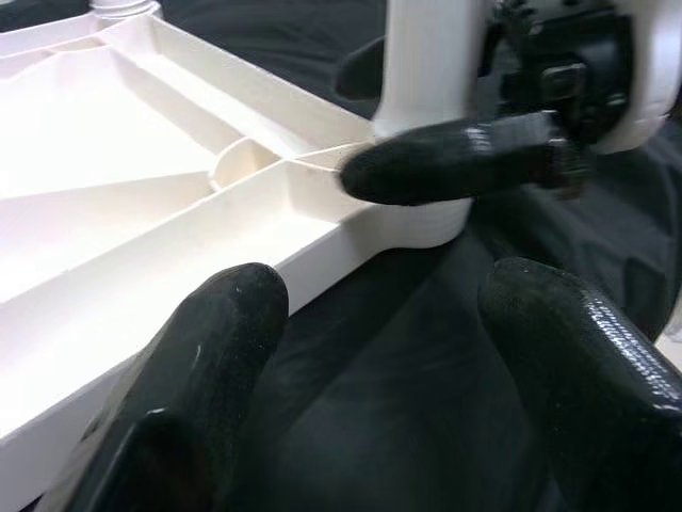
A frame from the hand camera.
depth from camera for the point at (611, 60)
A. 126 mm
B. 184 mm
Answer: A.
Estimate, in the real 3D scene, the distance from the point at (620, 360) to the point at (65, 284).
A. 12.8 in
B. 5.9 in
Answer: B.
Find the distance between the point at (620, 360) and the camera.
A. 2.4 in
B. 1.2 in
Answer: A.
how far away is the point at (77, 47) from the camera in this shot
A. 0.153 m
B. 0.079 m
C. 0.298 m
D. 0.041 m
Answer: C.
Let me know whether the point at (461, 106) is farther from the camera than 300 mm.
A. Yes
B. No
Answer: B.
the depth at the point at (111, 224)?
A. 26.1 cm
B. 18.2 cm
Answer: B.
